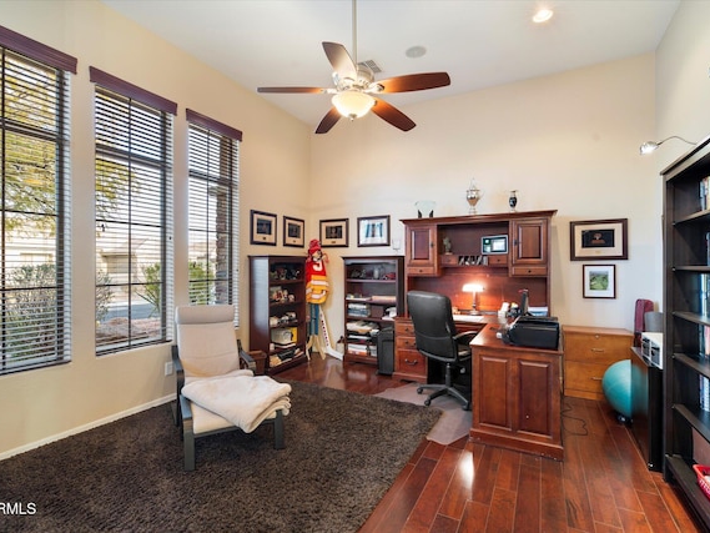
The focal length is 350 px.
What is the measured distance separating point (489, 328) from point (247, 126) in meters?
3.92

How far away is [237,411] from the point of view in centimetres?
241

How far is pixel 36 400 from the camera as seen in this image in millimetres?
2604

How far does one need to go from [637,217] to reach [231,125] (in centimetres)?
490

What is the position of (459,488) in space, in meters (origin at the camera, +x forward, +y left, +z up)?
(2.24, -0.67, -1.43)

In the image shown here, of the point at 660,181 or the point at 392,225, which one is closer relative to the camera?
the point at 660,181

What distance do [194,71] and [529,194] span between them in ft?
14.0

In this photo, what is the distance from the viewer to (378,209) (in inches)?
209

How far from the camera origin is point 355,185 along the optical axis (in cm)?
549

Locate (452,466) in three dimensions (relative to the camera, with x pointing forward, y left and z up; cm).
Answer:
(248, -69, -142)

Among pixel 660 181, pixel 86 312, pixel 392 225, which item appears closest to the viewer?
pixel 86 312

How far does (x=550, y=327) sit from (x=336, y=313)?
3405mm

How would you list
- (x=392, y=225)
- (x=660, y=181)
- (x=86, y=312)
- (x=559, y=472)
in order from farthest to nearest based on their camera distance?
1. (x=392, y=225)
2. (x=660, y=181)
3. (x=86, y=312)
4. (x=559, y=472)

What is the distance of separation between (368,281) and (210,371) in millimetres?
2499

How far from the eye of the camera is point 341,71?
2.54 m

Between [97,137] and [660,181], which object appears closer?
[97,137]

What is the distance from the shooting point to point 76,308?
2851 mm

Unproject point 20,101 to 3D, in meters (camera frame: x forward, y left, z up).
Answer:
(2.57, 2.56, 1.26)

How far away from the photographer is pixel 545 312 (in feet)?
13.1

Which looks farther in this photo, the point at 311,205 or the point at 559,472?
the point at 311,205

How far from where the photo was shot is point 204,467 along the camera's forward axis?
2370 mm

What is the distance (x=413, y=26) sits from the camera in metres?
3.39

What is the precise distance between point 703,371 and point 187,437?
314 cm
